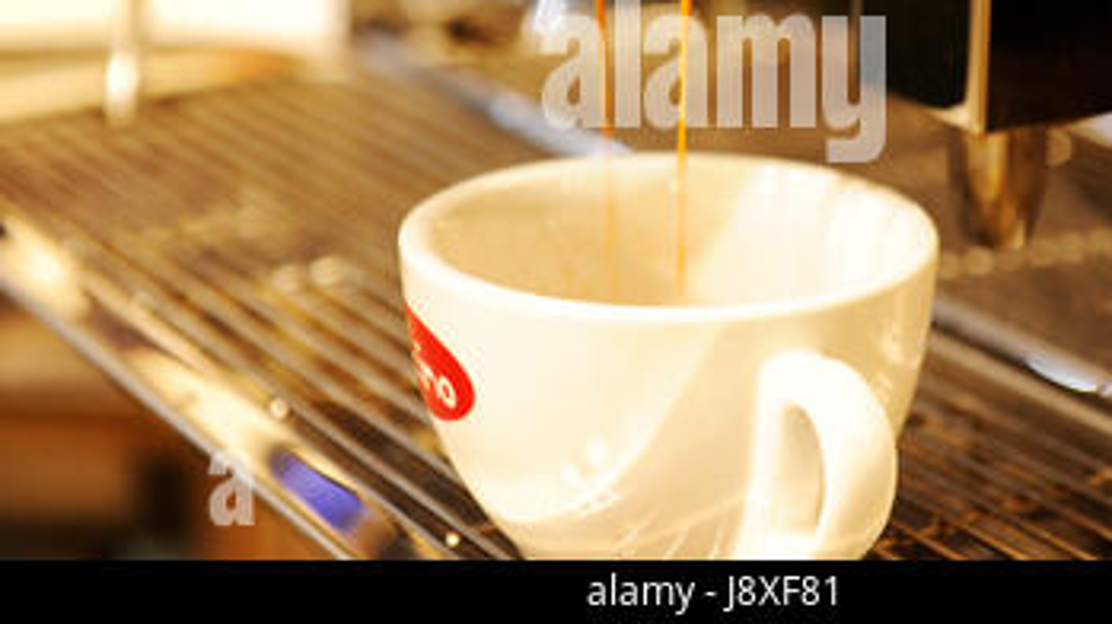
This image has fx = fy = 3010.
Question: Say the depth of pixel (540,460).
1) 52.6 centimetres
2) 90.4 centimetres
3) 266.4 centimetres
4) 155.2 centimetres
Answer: 1

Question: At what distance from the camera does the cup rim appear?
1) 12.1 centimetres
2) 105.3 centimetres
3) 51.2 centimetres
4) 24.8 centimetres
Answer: 3

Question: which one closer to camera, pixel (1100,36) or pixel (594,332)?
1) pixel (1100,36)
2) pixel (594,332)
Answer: 2

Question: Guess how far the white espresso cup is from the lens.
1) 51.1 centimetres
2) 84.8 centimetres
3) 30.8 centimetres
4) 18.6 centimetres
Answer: 1

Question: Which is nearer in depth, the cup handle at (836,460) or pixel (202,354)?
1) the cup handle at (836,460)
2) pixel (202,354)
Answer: 1

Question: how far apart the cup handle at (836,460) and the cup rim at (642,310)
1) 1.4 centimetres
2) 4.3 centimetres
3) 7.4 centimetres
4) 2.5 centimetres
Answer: 2

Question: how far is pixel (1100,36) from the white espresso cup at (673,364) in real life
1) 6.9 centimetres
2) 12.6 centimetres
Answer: 2

